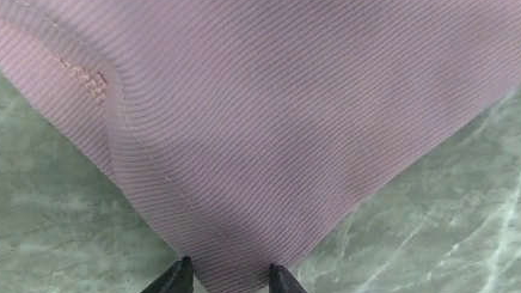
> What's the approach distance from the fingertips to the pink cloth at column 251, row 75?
The pink cloth at column 251, row 75: 0.031 m.
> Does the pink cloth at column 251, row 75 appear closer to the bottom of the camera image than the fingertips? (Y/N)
N.
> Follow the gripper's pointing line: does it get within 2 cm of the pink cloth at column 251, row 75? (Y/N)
N
